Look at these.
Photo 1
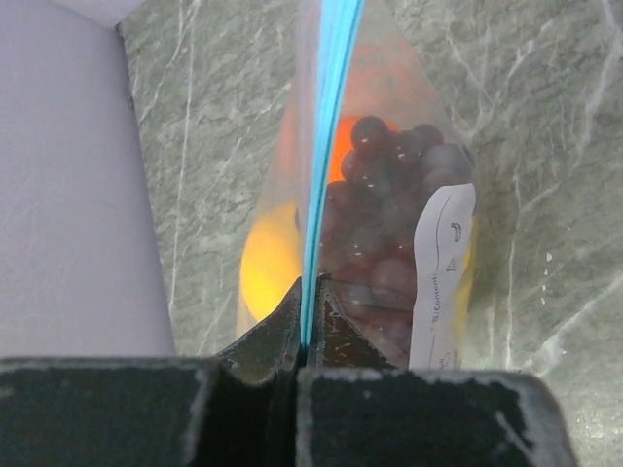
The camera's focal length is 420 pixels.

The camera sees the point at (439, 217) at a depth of 0.179 m.
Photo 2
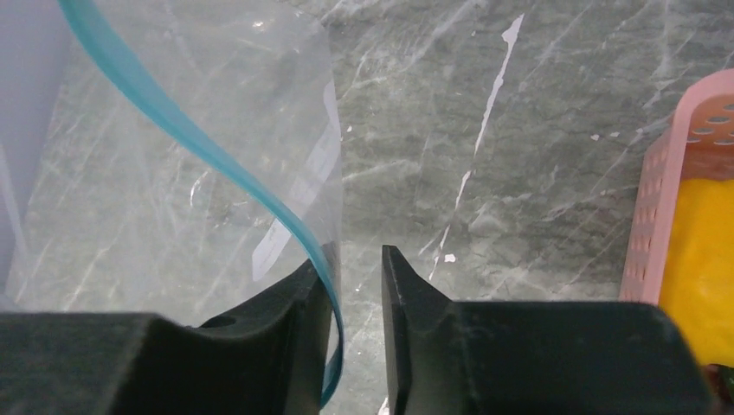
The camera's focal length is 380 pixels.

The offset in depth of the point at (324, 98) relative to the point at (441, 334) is 0.272 m.
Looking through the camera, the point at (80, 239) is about 0.424 m away.
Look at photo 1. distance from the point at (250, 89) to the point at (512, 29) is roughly 0.240 m
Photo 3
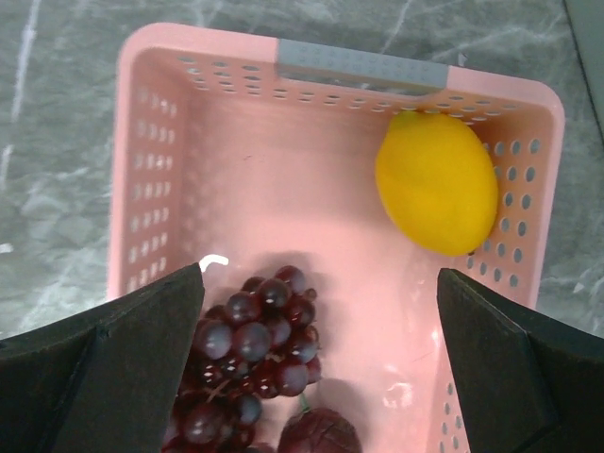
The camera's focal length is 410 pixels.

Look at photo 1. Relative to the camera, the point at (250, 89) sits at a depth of 0.418 m.
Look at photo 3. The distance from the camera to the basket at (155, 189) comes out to 0.220 m.
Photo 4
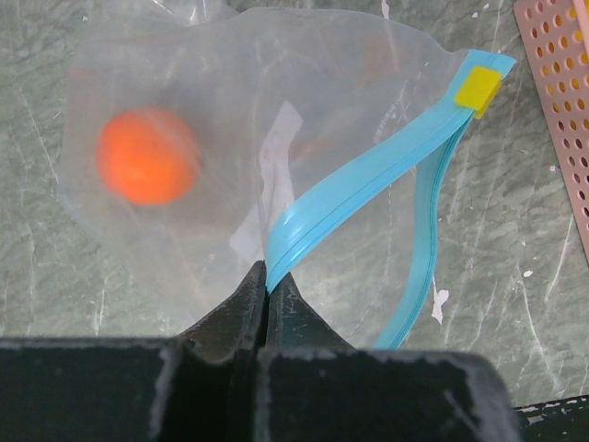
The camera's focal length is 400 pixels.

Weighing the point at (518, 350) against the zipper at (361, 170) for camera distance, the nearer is the zipper at (361, 170).
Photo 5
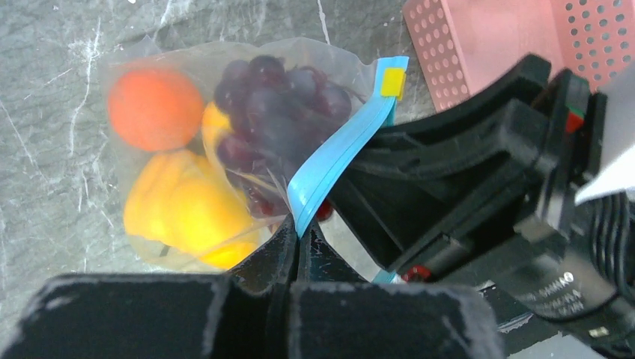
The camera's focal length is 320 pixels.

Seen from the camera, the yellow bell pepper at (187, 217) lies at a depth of 0.247 m.
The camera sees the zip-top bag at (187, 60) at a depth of 0.319 m.
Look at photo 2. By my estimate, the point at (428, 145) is 0.278 m from the camera.
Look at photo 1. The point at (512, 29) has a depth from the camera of 0.281 m.
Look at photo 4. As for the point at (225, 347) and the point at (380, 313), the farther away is the point at (380, 313).
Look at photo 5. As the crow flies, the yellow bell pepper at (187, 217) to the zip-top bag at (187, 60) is 0.167 m.
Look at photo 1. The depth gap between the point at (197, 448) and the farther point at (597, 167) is 0.223 m.
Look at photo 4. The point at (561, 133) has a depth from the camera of 0.316 m.
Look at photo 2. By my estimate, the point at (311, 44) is 0.321 m from the camera.
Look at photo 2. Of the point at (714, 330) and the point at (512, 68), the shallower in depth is the point at (714, 330).
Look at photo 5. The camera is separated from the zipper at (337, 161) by 0.127 m.
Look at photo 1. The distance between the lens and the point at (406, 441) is 0.030 m.
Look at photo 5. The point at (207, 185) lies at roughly 0.253 m from the camera.
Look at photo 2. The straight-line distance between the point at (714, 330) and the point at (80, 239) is 0.546 m.
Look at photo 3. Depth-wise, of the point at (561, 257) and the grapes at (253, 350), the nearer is the grapes at (253, 350).
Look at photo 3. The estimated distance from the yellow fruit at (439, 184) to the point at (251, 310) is 0.123 m.
